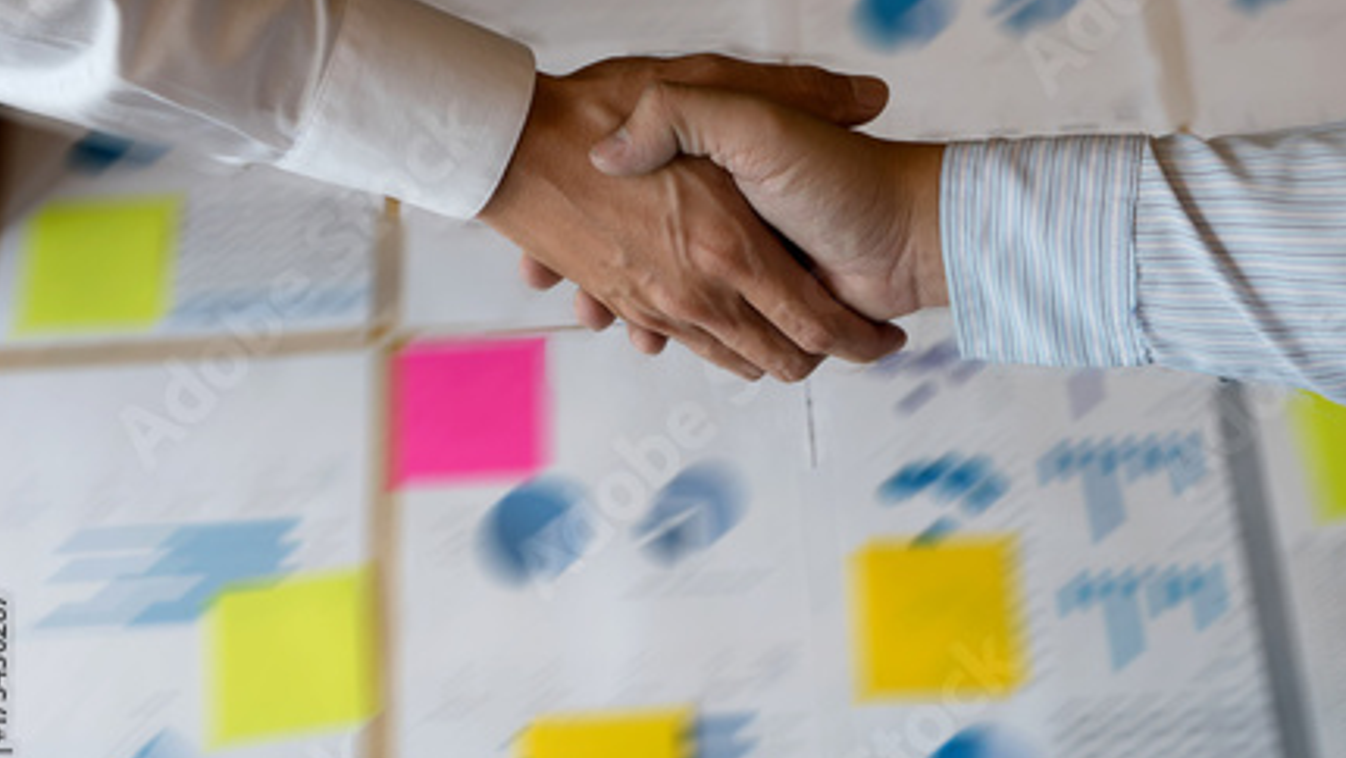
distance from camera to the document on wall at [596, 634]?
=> It's 763 mm away.
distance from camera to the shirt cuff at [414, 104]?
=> It's 638 mm away.
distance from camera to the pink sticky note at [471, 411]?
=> It's 792 mm away.
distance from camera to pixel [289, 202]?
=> It's 823 mm away.
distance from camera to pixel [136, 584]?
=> It's 771 mm away.
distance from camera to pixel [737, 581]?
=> It's 768 mm away.
